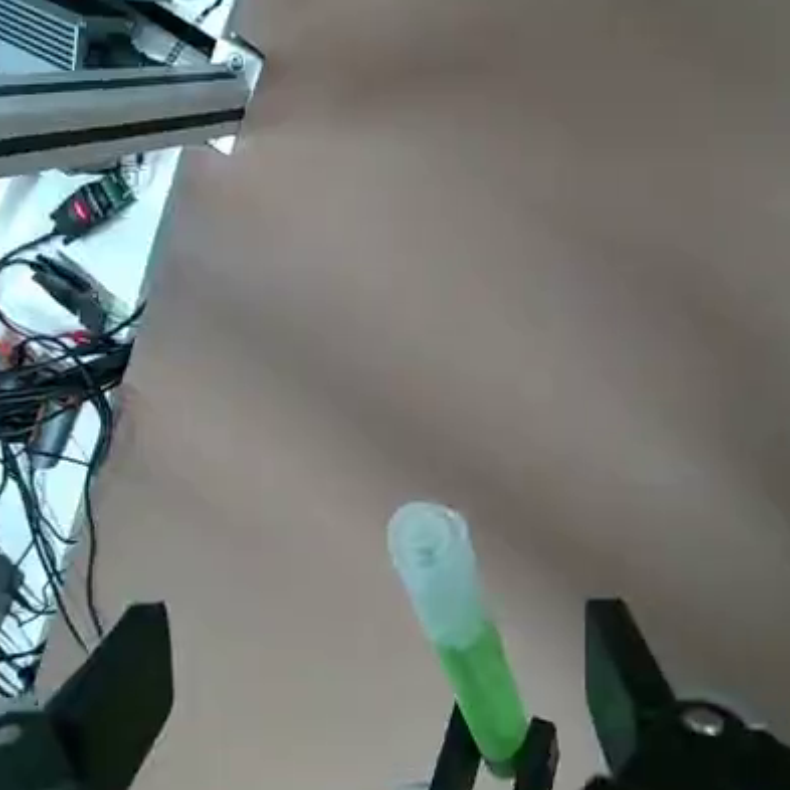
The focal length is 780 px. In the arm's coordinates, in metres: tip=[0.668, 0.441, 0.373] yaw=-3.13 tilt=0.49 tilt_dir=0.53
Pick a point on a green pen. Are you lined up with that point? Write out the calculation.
Green pen: pixel (431, 547)
Where the gripper would land: (674, 235)
Gap right in the picture ≈ -0.010 m
Gap up in the picture ≈ -0.015 m
Picture right, in the arm's axes = (cos(yaw), sin(yaw)) = (cos(-3.13), sin(-3.13)) = (-1.000, -0.012)
Picture up, in the arm's axes = (-sin(yaw), cos(yaw)) = (0.012, -1.000)
Move = gap right × picture right + gap up × picture up = -0.010 × (-1.000, -0.012) + (-0.015) × (0.012, -1.000) = (0.010, 0.015) m
New position = tip + move = (0.668, 0.441) + (0.010, 0.015) = (0.678, 0.456) m
Distance to move = √(0.010² + 0.015²) = 0.018 m
Lined up (within 0.02 m)? 0.018 < 0.02, so yes
